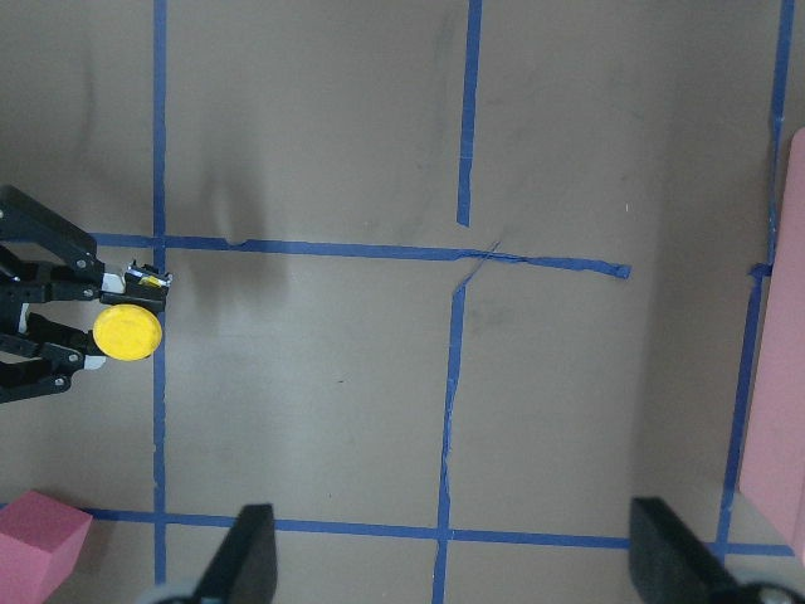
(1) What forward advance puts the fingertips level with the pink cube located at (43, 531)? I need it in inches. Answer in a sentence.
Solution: To be level with the pink cube located at (43, 531), the gripper must still advance 11.3 inches.
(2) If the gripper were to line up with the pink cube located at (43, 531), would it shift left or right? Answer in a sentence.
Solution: Relative to the gripper, the pink cube located at (43, 531) is on the left.
